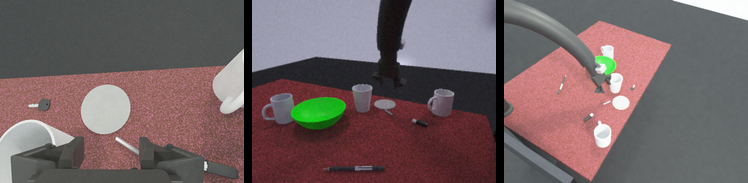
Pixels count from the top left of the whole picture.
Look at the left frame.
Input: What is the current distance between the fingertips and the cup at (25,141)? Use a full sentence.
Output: Measured at the fingertips, my distance to the cup at (25,141) is 0.15 meters.
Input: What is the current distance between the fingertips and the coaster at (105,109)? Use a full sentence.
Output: Measured at the fingertips, my distance to the coaster at (105,109) is 0.14 meters.
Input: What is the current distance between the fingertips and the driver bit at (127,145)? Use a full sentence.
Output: Measured at the fingertips, my distance to the driver bit at (127,145) is 0.11 meters.
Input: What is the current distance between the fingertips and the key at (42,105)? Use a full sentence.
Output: Measured at the fingertips, my distance to the key at (42,105) is 0.22 meters.
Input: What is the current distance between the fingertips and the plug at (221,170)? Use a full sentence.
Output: Measured at the fingertips, my distance to the plug at (221,170) is 0.17 meters.
